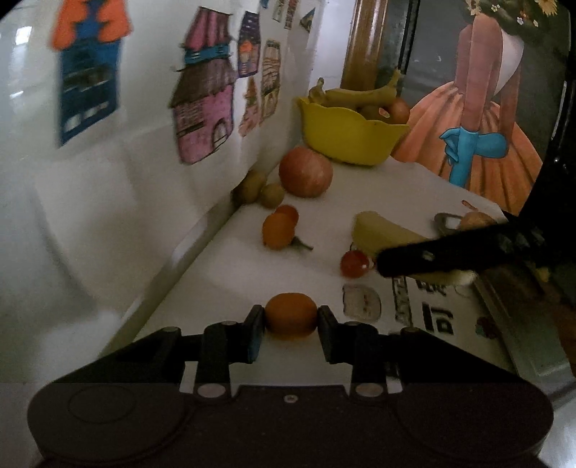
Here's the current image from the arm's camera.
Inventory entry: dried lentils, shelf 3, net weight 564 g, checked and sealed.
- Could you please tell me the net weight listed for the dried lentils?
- 564 g
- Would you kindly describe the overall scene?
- A black gripper is at work over a white surface with several small, round, fruit-like items on it. A yellow container holding more produce stands toward the back. Colourful printed pictures decorate the pale surface on the left, and an orange and blue design is visible on the right.
- From the camera's point of view, is the cherry tomato seen at (355, 263) or the yellow bowl seen at (345, 136) farther away?
- The yellow bowl, by depth.
- Who's closer to the camera, the spot at pixel (152, 44) or the spot seen at (493, 174)?
- The spot at pixel (152, 44).
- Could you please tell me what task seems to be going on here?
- A gripper seems to be picking up a small, round, orange-red item from a white surface.
- In terms of distance to the camera, which is greater: the apple seen at (305, 172) or the spot at pixel (154, 131)?
- The apple seen at (305, 172) is further away.
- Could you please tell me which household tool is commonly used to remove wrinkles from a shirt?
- A clothes iron
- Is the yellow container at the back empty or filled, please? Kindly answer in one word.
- Filled
